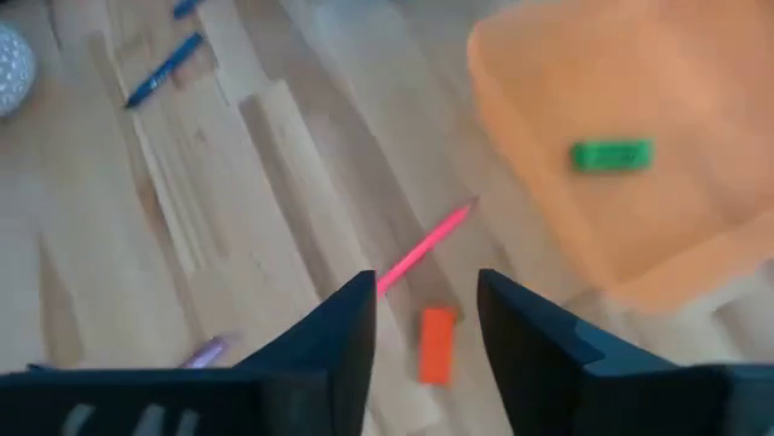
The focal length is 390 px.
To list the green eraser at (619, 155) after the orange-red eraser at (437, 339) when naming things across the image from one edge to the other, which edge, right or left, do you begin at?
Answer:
left
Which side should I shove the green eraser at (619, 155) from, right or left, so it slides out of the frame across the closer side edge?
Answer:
left
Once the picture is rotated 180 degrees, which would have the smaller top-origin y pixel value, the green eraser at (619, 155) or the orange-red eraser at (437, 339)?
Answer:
the orange-red eraser
